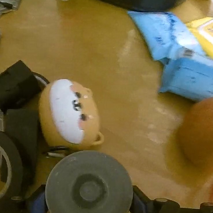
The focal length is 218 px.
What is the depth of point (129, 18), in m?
0.31
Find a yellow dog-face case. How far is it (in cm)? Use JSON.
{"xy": [69, 119], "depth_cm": 17.5}
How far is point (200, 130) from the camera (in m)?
0.18
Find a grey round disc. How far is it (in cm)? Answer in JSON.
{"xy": [89, 192], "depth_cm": 12.5}
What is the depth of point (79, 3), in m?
0.32
